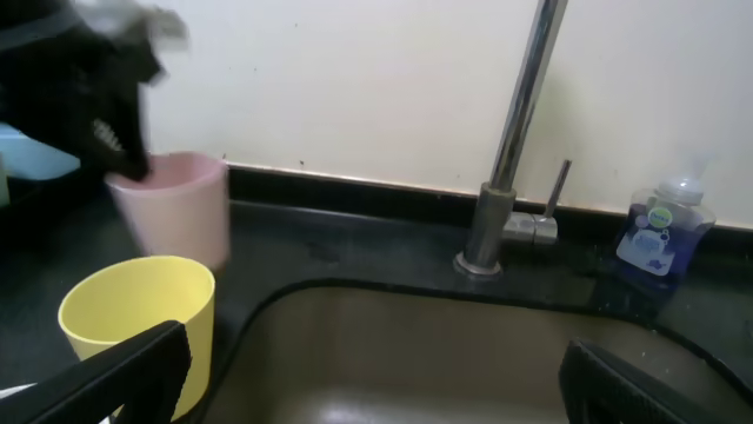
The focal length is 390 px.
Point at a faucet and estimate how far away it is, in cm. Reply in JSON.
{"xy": [498, 224], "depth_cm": 40.1}
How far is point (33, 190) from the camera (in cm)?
40.0
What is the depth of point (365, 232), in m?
0.48
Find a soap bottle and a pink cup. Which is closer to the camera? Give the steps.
Soap bottle: pixel (667, 224), depth ≈ 42.3 cm
Pink cup: pixel (173, 207), depth ≈ 27.0 cm
Comparison: 27.0 < 42.3
Closer to the camera: pink cup
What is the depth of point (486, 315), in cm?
40.1
